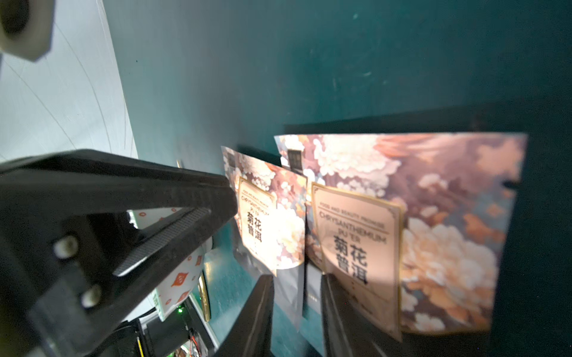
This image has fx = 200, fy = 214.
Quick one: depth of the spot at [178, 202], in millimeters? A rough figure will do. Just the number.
84
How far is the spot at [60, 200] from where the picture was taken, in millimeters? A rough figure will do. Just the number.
62
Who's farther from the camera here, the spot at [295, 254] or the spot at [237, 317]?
spot at [295, 254]
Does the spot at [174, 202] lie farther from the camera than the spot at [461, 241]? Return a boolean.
True
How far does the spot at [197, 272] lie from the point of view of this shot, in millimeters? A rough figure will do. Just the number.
191
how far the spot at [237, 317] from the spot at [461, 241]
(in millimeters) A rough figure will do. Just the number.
77
